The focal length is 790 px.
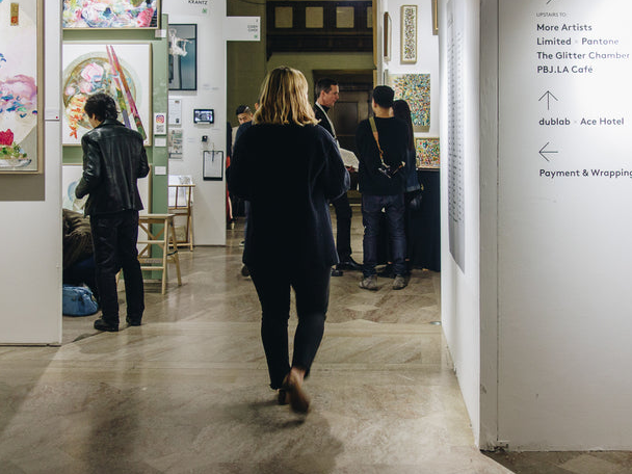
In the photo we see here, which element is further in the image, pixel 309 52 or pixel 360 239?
pixel 309 52

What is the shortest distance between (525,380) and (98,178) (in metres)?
3.12

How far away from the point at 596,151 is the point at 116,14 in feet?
16.3

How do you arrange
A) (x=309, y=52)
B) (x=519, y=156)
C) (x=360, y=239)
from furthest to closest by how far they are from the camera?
(x=309, y=52) → (x=360, y=239) → (x=519, y=156)

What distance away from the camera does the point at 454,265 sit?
4166 millimetres

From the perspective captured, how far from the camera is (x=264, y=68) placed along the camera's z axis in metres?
15.3

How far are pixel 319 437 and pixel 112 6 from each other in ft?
15.8

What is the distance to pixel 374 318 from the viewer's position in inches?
223

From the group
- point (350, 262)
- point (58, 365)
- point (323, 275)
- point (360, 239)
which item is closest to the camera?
point (323, 275)

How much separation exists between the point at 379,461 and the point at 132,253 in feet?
9.34

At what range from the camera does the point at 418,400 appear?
12.8 ft

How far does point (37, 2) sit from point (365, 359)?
2898 mm

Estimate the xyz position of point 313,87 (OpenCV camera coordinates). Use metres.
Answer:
(-0.05, -2.99, 15.67)

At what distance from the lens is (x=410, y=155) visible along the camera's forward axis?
666 cm

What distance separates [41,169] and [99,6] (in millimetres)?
2597

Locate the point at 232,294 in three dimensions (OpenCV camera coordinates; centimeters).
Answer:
(-69, 47, 654)

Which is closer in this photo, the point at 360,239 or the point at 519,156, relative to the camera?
the point at 519,156

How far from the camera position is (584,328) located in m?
3.19

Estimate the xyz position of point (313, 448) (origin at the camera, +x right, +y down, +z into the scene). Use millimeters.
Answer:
(-11, 864, 3288)

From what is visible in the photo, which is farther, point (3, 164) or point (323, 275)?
point (3, 164)

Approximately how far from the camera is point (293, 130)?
3569 millimetres

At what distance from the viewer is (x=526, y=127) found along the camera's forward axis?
309 cm

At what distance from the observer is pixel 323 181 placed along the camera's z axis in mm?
3623
